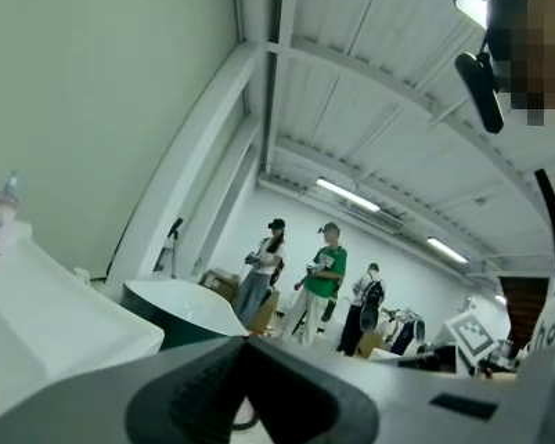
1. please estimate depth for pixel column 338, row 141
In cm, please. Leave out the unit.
282
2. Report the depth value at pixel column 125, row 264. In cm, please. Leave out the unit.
107
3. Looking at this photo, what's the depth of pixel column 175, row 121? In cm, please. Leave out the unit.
116
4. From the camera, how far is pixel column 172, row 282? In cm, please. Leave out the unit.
151
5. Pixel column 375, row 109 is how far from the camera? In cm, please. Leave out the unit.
207
